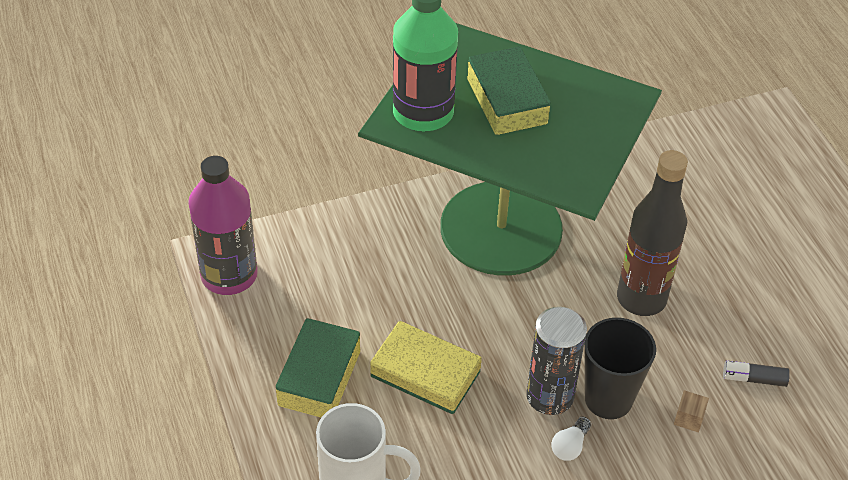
How far apart are the surface at (x=573, y=89) and the surface at (x=252, y=355) in real space, point to point? Answer in feet.

Straight line: 1.5 feet.

How far is the block near (x=691, y=411) from me, looking through this camera? Answer in feet.

I'd say 4.9 feet.

In this picture, how far from the camera is the sponge near (x=318, y=368)? Answer in feet.

4.9 feet from the camera.

Does the camera see the surface at (x=564, y=31) at a greater distance than the battery near (x=756, y=373)? (yes/no)

Yes

the surface at (x=433, y=170) further from lens than the surface at (x=252, y=355)
(yes/no)

Yes

how far the bottle near (x=424, y=66) from the block near (x=691, y=411)
Answer in feet.

Approximately 1.5 feet.

